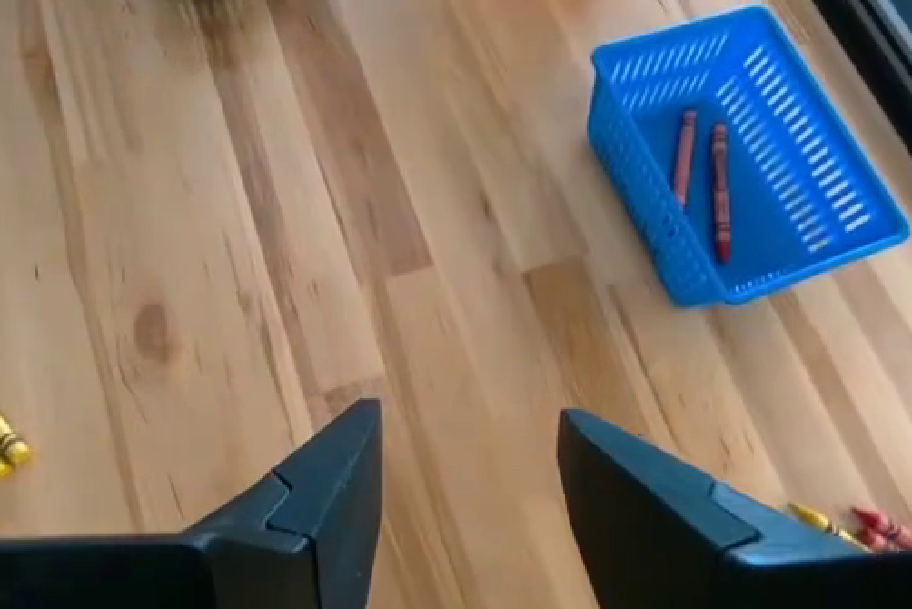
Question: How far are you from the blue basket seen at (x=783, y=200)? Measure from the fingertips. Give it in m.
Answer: 0.323 m

